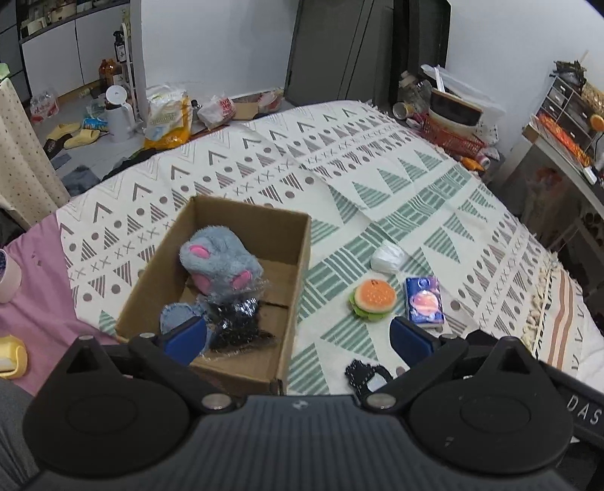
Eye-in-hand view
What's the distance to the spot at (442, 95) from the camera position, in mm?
589
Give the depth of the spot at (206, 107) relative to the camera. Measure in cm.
127.7
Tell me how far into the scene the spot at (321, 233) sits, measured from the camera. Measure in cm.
43.8
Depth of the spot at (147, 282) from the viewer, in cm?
25.2
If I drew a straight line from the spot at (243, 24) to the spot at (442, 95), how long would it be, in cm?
115.9
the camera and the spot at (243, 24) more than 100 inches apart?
no
